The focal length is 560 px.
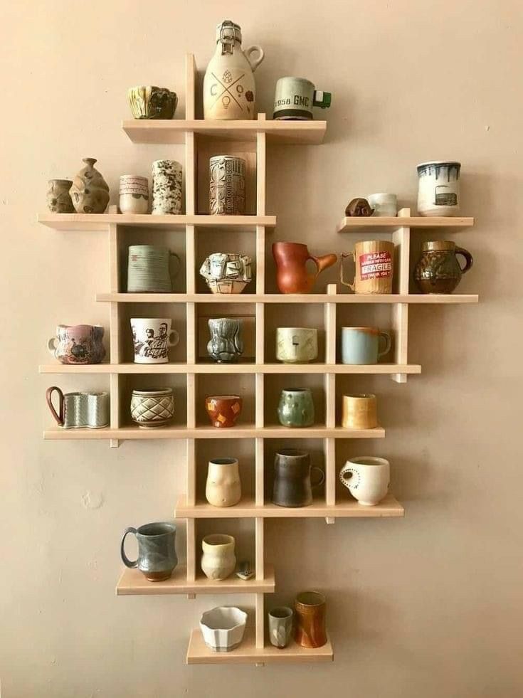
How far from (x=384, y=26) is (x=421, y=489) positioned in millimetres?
968

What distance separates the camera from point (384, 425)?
3.91 ft

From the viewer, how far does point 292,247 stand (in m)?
1.07

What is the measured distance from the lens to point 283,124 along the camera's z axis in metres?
1.05

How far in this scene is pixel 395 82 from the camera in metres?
1.16

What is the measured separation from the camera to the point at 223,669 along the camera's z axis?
1217 mm

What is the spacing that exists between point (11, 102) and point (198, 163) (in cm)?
40

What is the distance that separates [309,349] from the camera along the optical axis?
108 centimetres

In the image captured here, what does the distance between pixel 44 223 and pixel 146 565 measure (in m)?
0.69

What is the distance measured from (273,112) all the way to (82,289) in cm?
53

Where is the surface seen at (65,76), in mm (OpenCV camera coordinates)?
(-398, -555, 1146)

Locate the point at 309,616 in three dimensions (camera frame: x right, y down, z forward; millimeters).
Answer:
(96, 536, 1129)

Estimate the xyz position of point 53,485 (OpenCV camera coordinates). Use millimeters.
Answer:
(-437, 287, 1185)

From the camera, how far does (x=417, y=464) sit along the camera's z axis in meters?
1.20

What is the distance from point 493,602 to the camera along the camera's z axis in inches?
48.2

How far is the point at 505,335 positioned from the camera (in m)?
1.20

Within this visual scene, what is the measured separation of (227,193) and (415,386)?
55 cm

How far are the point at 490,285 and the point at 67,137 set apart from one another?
93 cm
